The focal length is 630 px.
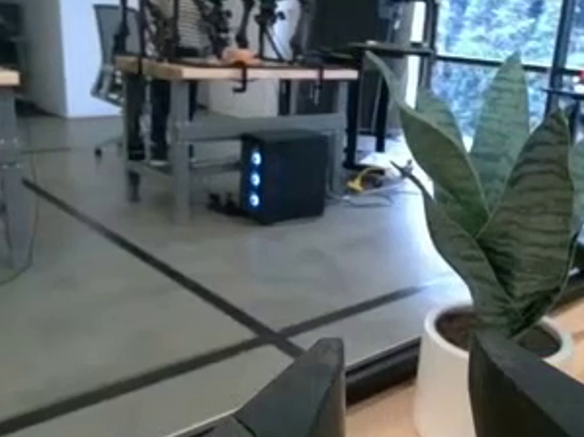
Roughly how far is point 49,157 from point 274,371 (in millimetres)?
3494

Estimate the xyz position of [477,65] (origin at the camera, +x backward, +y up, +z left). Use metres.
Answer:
(-4.961, 1.209, -1.472)

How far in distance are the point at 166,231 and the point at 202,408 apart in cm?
171.5

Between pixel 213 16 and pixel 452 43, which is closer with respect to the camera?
pixel 213 16

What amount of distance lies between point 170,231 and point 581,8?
10.864ft

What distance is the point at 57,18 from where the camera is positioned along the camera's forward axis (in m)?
5.290

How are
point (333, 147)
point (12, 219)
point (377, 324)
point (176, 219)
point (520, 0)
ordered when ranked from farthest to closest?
point (520, 0) > point (333, 147) > point (176, 219) > point (12, 219) > point (377, 324)

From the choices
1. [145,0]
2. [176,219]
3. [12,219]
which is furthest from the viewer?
[176,219]

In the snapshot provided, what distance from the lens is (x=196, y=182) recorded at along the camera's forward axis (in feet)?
13.618

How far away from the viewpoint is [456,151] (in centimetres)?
34.2

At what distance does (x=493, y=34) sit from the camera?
4862mm

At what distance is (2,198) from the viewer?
281.4 centimetres

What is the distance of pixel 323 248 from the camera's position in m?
3.342

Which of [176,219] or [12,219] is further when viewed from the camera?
[176,219]

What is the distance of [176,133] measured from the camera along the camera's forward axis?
347.6 centimetres

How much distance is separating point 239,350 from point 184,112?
63.76 inches

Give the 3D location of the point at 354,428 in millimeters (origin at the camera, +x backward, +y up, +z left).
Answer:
(-417, -141, -42)

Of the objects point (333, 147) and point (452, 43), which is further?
point (452, 43)

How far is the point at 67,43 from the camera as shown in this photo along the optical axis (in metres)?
5.340

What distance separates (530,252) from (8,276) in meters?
2.864

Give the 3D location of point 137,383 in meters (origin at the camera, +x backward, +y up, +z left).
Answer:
(-2.062, -0.534, 0.493)

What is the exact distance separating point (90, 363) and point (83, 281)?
712mm

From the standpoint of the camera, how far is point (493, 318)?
373mm
